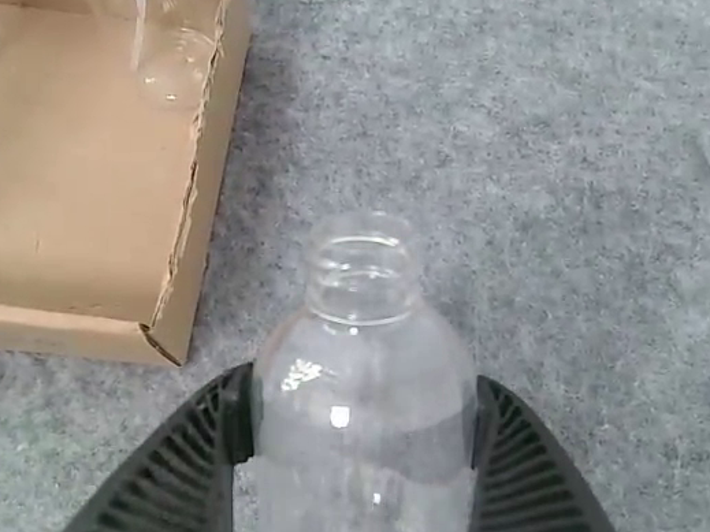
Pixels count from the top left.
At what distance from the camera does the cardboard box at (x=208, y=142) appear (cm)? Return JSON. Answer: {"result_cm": 23.0}
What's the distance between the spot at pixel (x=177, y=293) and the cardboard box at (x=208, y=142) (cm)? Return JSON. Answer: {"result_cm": 6.0}
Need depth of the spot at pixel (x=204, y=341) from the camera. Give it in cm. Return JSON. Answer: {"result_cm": 24.4}
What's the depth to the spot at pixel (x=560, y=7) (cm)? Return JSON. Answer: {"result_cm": 31.9}
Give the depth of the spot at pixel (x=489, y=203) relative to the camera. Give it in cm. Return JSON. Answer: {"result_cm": 27.3}
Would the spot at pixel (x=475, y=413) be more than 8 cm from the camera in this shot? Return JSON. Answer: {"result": true}
